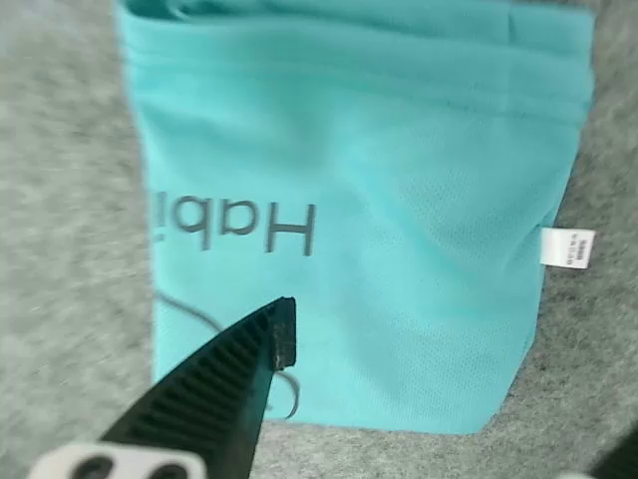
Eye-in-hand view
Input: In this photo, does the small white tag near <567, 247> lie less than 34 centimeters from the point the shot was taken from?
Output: Yes
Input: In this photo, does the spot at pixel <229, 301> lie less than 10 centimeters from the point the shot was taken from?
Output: No
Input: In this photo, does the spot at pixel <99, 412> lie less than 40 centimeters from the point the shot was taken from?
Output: Yes
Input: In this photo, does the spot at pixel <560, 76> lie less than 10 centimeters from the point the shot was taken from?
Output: No
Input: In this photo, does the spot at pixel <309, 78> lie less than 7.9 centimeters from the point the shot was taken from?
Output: No
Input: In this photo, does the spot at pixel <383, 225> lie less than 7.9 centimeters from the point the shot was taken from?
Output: No
